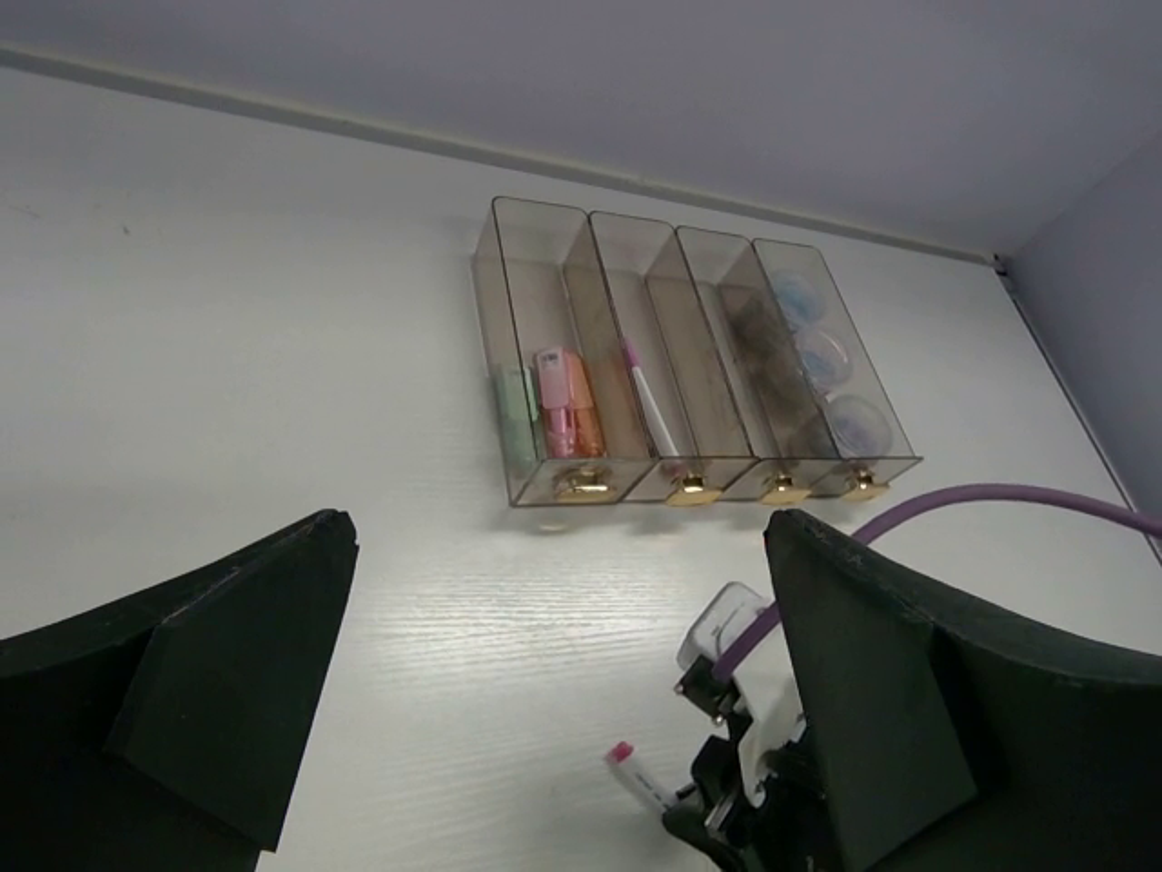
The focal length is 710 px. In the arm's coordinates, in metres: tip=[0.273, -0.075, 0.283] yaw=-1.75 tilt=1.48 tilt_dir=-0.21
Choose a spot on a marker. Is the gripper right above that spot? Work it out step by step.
Marker: pixel (623, 763)
Going straight down, the gripper lands at: (387, 751)
Error right in the picture ≈ 0.133 m
Error up in the picture ≈ 0.003 m
Picture right, in the arm's axes = (cos(yaw), sin(yaw)) = (cos(-1.75), sin(-1.75)) = (-0.178, -0.984)
Picture up, in the arm's axes = (-sin(yaw), cos(yaw)) = (0.984, -0.178)
Move = error right × picture right + error up × picture up = 0.133 × (-0.178, -0.984) + 0.003 × (0.984, -0.178) = (-0.021, -0.131) m
Target = tip + move = (0.273, -0.075) + (-0.021, -0.131) = (0.252, -0.206) m
Length of the move = √((-0.021)² + (-0.131)²) = 0.133 m
Lined up (within 0.02 m)? 0.133 ≥ 0.02, so no
